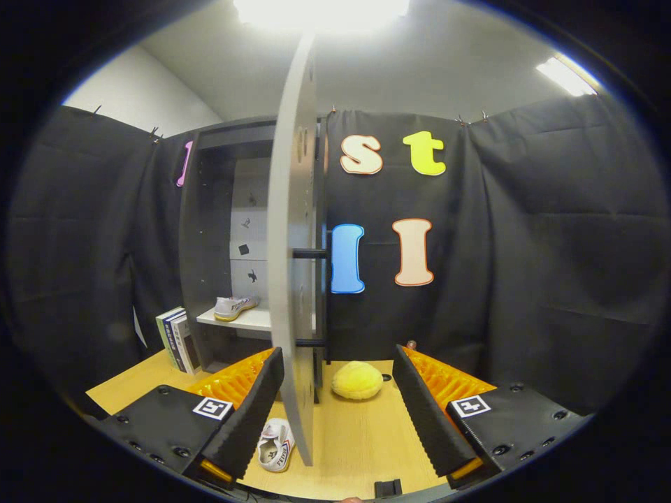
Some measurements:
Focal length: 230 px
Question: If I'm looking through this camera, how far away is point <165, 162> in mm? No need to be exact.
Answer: 781 millimetres

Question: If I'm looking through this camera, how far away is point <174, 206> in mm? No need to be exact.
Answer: 790 millimetres

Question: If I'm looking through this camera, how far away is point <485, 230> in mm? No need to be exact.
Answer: 729 millimetres

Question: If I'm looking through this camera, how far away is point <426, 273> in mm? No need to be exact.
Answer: 750 millimetres

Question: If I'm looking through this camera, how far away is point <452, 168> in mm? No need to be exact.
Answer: 751 millimetres

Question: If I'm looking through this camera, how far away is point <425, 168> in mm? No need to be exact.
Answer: 761 millimetres

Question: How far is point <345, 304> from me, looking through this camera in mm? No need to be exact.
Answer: 747 millimetres

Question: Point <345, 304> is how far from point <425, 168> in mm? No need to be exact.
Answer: 637 millimetres

